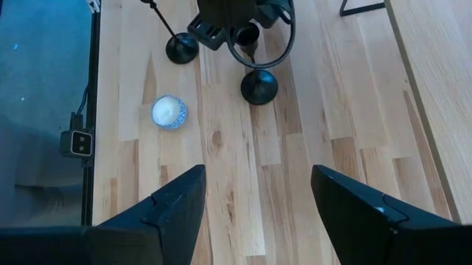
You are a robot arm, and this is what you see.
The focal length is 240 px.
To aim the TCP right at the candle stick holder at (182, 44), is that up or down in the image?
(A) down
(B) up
B
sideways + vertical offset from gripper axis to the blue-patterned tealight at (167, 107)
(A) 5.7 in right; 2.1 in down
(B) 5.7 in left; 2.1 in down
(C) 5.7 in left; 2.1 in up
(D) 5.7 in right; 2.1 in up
B
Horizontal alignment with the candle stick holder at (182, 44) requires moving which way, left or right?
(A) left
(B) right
A
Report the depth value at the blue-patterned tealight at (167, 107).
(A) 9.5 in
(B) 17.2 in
B
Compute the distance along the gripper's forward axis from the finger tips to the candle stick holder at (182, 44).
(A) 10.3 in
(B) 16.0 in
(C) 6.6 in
B
